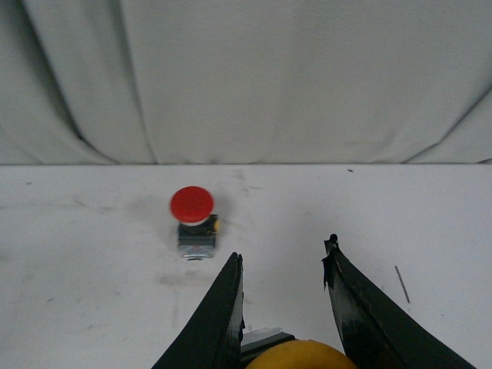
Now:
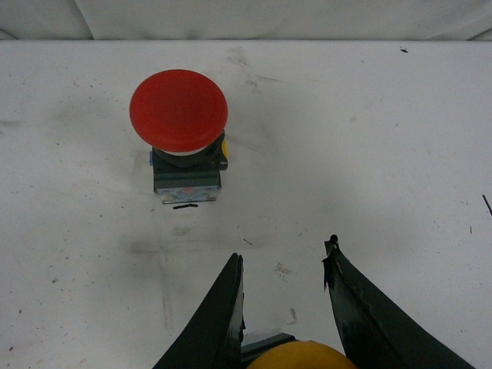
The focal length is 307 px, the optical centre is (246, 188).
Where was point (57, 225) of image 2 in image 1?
[123, 264]
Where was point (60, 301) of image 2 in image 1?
[118, 305]
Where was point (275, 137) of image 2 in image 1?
[255, 222]
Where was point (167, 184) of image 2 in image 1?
[185, 243]
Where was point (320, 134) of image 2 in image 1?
[285, 221]
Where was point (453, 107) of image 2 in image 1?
[383, 207]
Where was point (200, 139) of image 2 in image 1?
[197, 217]
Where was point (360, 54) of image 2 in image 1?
[319, 173]
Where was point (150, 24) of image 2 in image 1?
[189, 157]
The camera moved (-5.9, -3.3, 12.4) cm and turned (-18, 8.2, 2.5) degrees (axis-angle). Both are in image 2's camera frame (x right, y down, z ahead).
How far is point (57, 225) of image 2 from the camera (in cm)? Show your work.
In image 1: (123, 264)
Lens distortion: small
With the camera's turn undone = (123, 264) rotated by (18, -8.2, -2.5) degrees = (75, 174)
Disparity in y = 174 - 225 = -51 px
Pixels from centre = 174 - 188 = -14 px
Depth = (focal length · move down - pixels from centre · move ahead) / disparity = (307 · (-3.3) - (-14) · 12.4) / (-51) = (-1013.1 - (-173.6)) / (-51) = -839.5 / (-51) = 16.5 cm
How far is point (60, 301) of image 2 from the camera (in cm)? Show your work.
In image 1: (118, 305)
Lens distortion: small
With the camera's turn undone = (118, 305) rotated by (18, -8.2, -2.5) degrees = (77, 214)
Disparity in y = 214 - 301 = -87 px
Pixels from centre = 214 - 188 = 26 px
Depth = (focal length · move down - pixels from centre · move ahead) / disparity = (307 · (-3.3) - 26 · 12.4) / (-87) = (-1013.1 - 322.4) / (-87) = -1335.5 / (-87) = 15.4 cm
